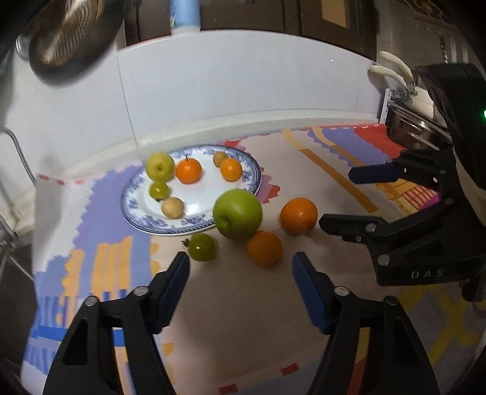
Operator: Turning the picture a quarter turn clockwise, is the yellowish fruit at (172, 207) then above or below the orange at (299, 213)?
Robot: above
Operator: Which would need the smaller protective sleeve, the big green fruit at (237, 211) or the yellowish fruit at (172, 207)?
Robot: the yellowish fruit
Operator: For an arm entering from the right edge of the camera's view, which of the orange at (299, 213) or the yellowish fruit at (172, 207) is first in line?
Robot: the orange
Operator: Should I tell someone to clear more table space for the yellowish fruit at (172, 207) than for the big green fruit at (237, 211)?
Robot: no
